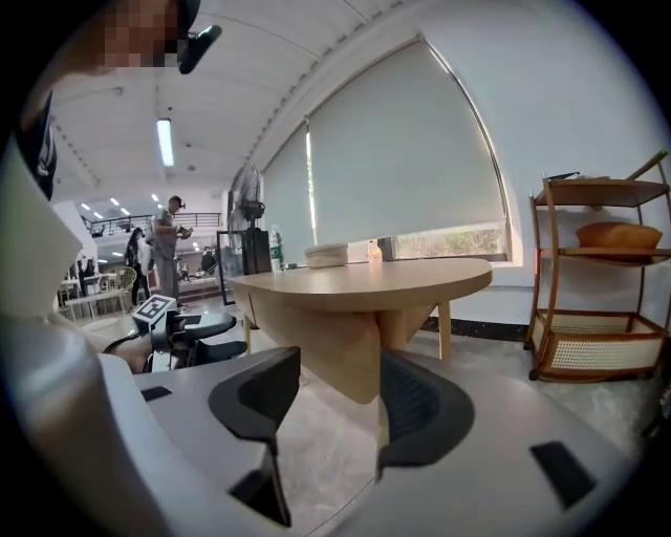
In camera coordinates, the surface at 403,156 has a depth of 111 cm.
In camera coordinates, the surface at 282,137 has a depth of 232 cm.
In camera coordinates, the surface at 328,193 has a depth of 177 cm.
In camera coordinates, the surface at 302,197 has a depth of 216 cm.
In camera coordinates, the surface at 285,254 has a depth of 271 cm.
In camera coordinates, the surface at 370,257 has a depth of 127 cm.
